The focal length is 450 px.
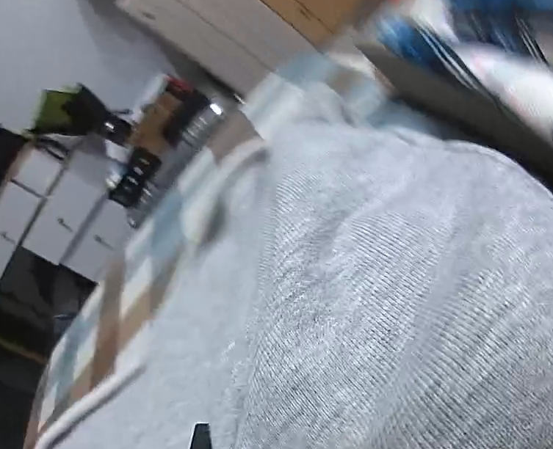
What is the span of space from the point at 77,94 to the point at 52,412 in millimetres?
1237

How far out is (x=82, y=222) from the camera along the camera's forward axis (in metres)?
1.454

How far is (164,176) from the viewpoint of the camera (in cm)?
122.6

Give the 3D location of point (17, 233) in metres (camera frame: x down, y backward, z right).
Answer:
(-0.004, -1.399, -0.890)

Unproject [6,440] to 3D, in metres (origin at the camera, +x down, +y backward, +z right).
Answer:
(0.979, -1.710, -1.303)

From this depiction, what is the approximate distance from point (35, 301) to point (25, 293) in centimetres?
6.6

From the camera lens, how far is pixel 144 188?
124.0cm

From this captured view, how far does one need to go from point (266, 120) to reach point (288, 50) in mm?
981

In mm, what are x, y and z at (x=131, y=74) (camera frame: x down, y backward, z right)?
(-632, -1718, -567)

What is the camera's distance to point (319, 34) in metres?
1.802

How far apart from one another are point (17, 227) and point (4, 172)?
0.205 metres

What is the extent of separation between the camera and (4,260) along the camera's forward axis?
1412 mm

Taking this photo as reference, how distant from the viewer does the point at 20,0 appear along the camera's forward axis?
1446 mm

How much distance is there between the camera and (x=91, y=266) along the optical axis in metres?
1.534

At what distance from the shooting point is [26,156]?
1.368 metres

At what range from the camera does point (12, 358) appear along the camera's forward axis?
170.1 centimetres

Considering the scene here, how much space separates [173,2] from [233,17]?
181 millimetres
